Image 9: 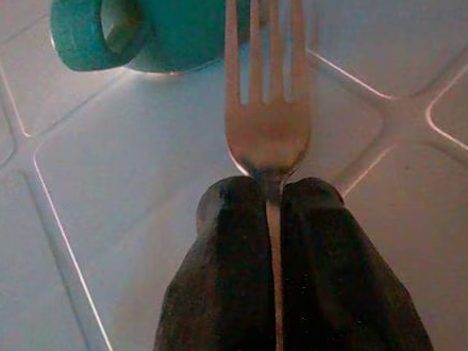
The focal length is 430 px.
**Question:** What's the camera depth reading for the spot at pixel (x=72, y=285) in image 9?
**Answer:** Approximately 0.114 m

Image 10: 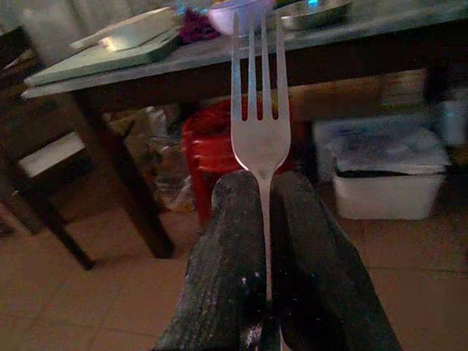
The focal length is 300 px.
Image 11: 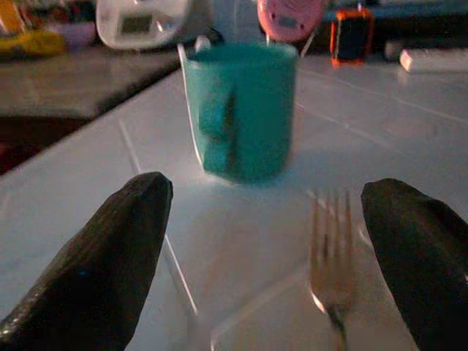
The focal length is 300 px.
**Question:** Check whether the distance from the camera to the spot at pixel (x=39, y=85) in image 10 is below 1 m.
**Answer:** Yes

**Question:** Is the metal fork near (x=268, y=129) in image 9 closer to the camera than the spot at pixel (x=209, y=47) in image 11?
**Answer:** Yes

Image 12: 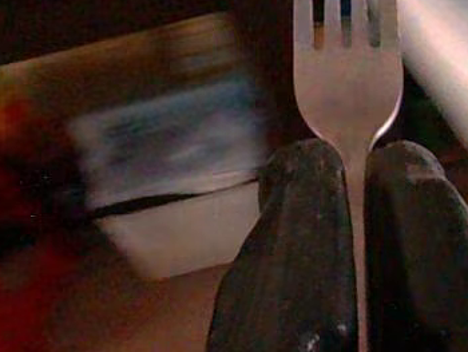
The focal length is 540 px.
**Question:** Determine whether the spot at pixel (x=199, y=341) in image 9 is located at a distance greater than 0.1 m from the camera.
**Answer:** No

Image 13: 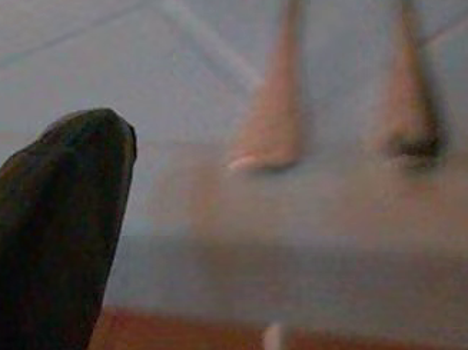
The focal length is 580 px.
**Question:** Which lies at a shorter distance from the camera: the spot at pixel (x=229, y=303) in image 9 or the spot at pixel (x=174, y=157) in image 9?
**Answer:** The spot at pixel (x=229, y=303) in image 9

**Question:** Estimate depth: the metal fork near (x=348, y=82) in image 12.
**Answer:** Approximately 0.108 m

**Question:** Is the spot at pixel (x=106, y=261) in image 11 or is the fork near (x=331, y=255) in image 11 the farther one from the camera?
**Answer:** The fork near (x=331, y=255) in image 11

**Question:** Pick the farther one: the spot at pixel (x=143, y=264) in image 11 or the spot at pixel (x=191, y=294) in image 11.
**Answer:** The spot at pixel (x=191, y=294) in image 11

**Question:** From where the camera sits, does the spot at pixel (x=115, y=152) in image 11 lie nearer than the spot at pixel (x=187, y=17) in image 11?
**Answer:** Yes

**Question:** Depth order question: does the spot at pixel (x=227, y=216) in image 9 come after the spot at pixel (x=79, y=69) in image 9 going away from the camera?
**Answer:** No

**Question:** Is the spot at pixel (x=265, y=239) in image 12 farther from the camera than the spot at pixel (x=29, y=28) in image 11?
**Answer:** No

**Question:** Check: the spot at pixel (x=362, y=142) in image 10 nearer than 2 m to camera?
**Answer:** Yes

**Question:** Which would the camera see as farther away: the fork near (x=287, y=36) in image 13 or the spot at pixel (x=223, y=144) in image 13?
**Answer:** The fork near (x=287, y=36) in image 13

